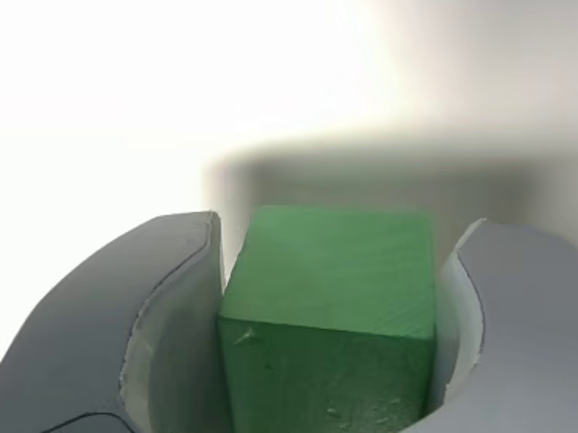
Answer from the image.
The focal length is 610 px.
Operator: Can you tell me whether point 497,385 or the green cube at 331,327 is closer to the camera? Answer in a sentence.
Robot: The closer one is point 497,385.
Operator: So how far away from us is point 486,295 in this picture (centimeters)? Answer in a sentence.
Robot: It's 8.5 cm away.
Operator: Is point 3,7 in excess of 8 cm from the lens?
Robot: Yes.
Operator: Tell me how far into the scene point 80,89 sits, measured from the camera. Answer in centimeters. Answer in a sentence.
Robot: It's about 16.0 cm away.
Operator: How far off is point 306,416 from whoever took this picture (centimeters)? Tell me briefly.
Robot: Roughly 11.3 cm.
